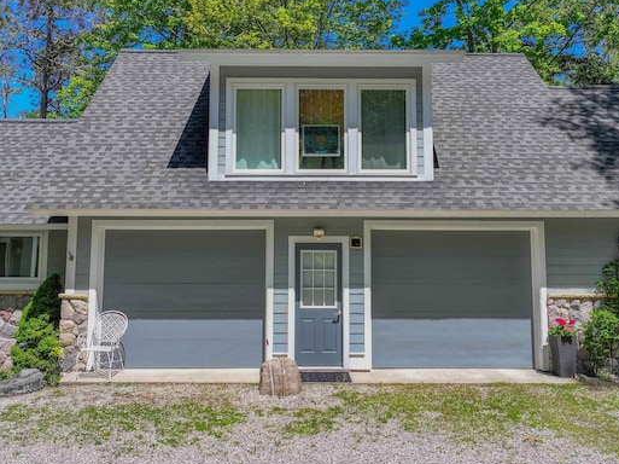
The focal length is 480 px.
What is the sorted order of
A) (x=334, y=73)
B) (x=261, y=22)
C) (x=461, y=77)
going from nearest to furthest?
(x=334, y=73)
(x=461, y=77)
(x=261, y=22)

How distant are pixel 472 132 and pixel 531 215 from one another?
213cm

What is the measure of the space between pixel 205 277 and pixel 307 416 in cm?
288

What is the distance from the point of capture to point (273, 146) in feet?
25.6

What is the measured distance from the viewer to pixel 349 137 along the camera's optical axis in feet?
25.4

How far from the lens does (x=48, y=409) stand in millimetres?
5715

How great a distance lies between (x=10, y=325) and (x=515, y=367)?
25.8 feet

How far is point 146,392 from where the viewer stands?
638 centimetres

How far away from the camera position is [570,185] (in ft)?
24.3

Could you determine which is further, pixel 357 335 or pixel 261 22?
pixel 261 22

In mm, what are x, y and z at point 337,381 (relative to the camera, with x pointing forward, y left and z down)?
(6859, -390, 2092)

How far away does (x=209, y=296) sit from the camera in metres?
7.48

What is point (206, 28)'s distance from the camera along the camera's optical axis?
16552 mm

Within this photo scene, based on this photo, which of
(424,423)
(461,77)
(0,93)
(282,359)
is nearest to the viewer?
(424,423)

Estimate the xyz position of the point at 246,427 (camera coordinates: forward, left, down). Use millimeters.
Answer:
(5169, 665, 2059)

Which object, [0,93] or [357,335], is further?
[0,93]

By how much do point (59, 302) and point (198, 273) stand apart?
7.12 feet

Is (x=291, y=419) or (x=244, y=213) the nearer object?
(x=291, y=419)

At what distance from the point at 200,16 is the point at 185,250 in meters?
11.7

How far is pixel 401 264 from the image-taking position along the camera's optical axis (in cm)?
760

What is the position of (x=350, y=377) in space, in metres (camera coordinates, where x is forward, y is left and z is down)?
(7.04, -0.59, 2.09)

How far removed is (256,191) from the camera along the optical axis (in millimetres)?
7372

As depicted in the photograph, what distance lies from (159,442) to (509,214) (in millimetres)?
5463
